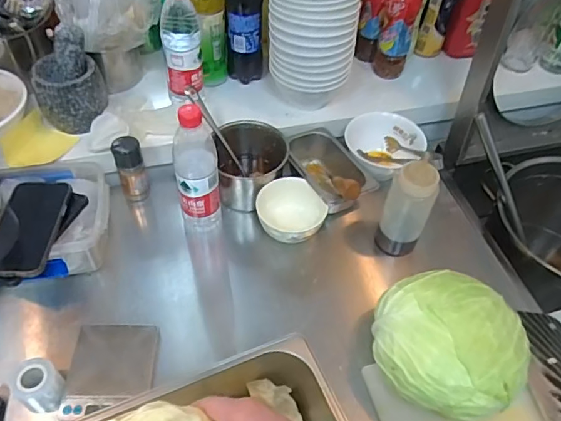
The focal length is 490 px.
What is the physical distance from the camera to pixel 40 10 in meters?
0.822

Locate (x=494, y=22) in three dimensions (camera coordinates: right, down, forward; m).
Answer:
(0.348, -0.305, 0.792)

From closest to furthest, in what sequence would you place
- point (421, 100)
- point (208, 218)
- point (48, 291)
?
1. point (48, 291)
2. point (208, 218)
3. point (421, 100)

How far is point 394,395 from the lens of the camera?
61.0 cm

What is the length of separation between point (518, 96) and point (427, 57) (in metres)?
0.210

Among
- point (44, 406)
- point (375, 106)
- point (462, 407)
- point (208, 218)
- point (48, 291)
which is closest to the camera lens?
point (462, 407)

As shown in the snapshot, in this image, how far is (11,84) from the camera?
822 mm

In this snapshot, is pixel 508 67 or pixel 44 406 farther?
pixel 508 67

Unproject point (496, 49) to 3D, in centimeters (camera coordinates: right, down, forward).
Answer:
(35.4, -26.4, 79.9)

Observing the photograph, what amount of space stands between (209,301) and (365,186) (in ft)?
1.138

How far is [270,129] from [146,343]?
0.409 m

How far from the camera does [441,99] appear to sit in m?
1.079

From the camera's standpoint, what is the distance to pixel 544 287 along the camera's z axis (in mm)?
912

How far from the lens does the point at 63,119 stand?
82.1cm

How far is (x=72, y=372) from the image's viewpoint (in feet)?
2.111

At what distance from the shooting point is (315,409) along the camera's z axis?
0.573 m

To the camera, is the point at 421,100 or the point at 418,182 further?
the point at 421,100

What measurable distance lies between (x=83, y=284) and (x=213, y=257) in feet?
0.720

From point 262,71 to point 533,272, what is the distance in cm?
64.9

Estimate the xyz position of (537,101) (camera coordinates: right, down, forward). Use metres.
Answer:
(0.537, -0.227, 1.014)

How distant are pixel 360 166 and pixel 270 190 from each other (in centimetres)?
16.6

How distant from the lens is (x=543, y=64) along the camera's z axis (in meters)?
1.098

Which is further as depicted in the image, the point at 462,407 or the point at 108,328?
the point at 108,328
